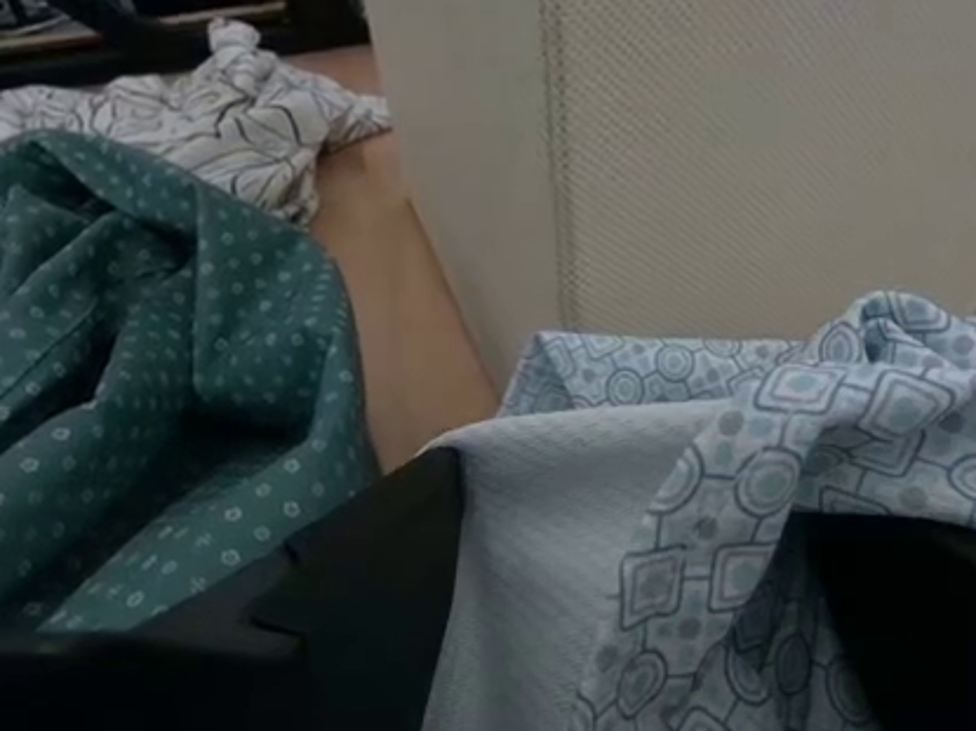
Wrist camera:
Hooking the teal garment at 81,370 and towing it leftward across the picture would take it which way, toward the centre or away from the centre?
away from the centre
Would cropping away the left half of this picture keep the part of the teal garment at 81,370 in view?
no
